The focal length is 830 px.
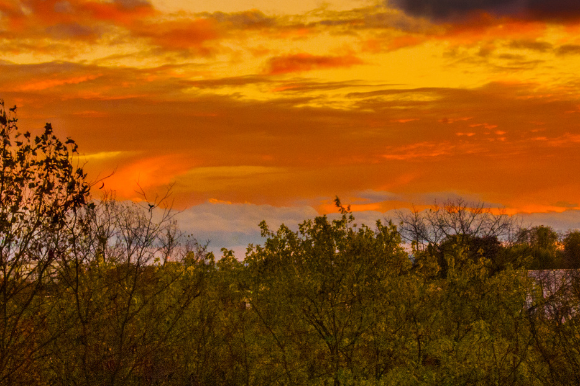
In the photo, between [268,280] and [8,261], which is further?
[268,280]

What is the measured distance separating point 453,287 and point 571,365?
11.0m

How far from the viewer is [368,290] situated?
35583 millimetres

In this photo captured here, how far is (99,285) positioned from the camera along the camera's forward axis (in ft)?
99.1

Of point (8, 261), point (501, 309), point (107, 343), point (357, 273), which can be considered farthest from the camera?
point (501, 309)

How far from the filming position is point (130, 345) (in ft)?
98.6

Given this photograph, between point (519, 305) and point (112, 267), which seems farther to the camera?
point (519, 305)

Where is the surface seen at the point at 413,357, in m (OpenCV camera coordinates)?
(5.44, 7.30, 36.43)

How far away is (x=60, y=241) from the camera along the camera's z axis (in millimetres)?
24710

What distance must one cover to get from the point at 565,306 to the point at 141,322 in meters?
26.2

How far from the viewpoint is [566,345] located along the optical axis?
36705mm

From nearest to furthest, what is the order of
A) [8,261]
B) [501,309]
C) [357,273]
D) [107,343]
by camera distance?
[8,261] → [107,343] → [357,273] → [501,309]

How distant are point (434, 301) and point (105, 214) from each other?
18.6 metres

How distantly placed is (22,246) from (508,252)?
62.0 meters

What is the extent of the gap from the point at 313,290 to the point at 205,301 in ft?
16.0

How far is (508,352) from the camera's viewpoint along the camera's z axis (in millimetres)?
37220

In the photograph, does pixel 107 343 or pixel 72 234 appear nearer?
pixel 72 234

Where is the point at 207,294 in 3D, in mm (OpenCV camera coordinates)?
(-3664, 4512, 36629)

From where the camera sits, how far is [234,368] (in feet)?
110

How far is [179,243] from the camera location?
3357 cm

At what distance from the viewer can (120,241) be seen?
3094 cm

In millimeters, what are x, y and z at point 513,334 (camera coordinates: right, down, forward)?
(11538, 7320, 42691)

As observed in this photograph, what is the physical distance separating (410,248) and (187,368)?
1854 centimetres
